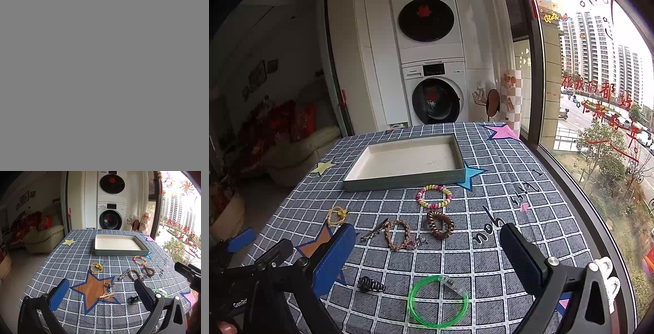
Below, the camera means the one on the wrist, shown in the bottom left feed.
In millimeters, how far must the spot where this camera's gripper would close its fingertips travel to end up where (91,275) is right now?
153

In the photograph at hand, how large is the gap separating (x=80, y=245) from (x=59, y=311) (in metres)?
0.370

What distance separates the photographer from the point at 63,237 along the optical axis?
4.703 feet

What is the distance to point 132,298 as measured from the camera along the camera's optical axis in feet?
0.652

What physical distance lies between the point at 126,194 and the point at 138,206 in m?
0.373

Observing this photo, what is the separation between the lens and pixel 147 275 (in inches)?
10.70

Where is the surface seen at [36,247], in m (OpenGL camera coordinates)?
(-1.229, 0.182, -1.069)

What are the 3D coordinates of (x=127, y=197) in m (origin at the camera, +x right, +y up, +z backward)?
(0.535, 1.246, -1.205)

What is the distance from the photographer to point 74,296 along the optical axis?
8.11 inches

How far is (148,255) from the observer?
0.384m

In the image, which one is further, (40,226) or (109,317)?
(40,226)

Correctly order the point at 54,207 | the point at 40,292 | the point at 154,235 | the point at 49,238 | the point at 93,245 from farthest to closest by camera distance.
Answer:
the point at 54,207 → the point at 154,235 → the point at 49,238 → the point at 93,245 → the point at 40,292

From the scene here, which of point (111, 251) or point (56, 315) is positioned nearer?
point (56, 315)

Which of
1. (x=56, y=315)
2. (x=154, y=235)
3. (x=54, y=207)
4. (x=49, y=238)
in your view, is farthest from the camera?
(x=54, y=207)

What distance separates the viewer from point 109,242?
48.3 centimetres

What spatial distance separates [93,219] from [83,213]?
0.828 feet

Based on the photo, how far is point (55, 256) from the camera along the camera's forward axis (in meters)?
0.366

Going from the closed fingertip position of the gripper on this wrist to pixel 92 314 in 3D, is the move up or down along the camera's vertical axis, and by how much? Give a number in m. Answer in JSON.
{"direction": "down", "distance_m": 0.121}

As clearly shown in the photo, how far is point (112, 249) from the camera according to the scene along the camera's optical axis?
421 millimetres

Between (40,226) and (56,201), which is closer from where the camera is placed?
(40,226)

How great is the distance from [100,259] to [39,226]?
1.813 meters

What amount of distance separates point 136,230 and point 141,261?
49.98 inches

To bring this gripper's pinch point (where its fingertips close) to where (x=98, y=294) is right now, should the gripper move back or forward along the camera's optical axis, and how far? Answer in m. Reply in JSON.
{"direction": "forward", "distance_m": 0.087}

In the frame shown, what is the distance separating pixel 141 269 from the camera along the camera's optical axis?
0.975 ft

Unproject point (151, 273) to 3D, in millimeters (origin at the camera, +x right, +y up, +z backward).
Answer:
(220, -71, -282)

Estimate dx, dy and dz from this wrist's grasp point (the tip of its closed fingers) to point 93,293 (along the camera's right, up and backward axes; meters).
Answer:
(-0.024, -0.077, -0.089)

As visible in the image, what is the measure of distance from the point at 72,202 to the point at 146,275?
144.8 centimetres
